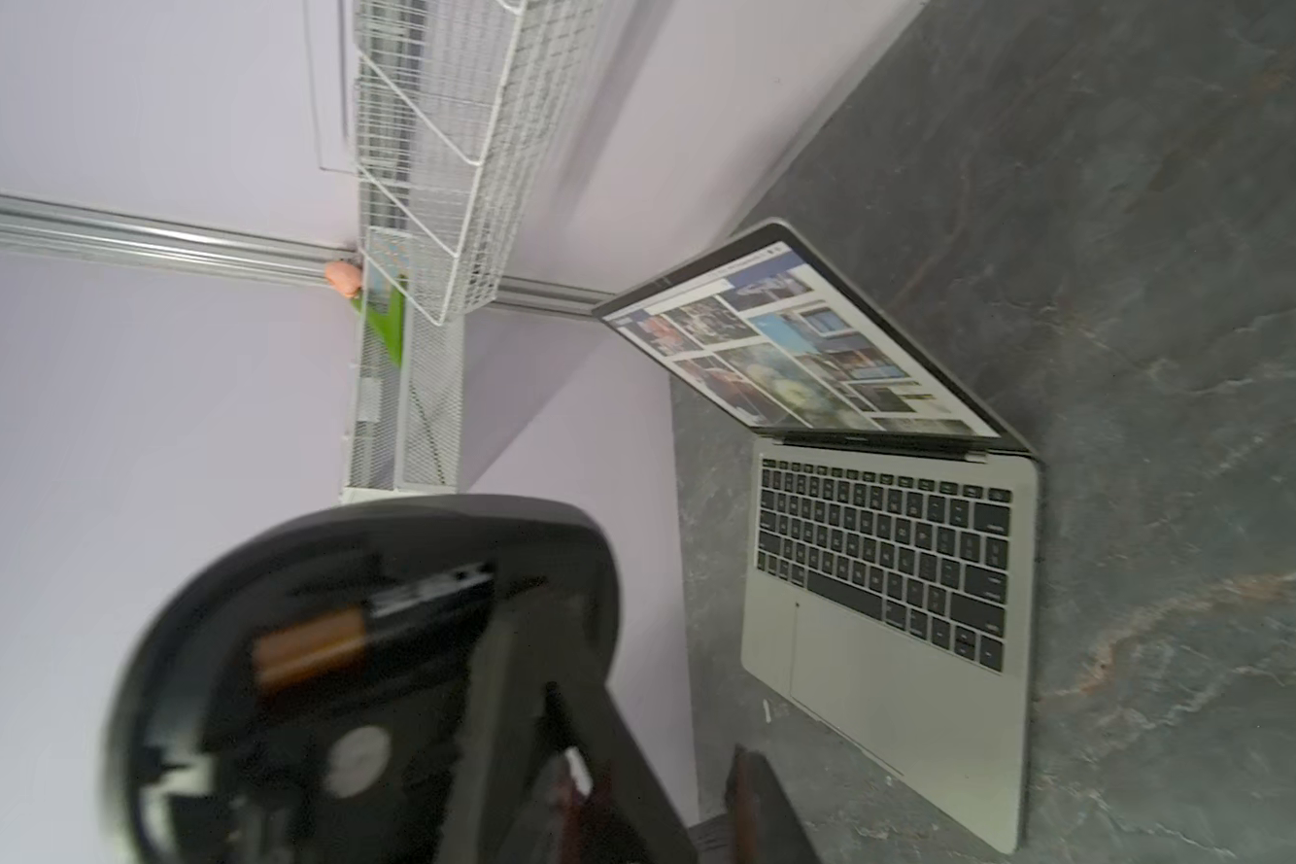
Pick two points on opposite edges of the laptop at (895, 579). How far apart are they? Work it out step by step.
Real size ≈ 36.1 cm
Edges: (749, 230), (1009, 850)
Size in pixels = √((1009 - 749)² + (850 - 230)²) = 672 px
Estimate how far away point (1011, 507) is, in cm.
38.6
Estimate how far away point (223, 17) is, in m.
0.51
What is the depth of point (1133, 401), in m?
0.33
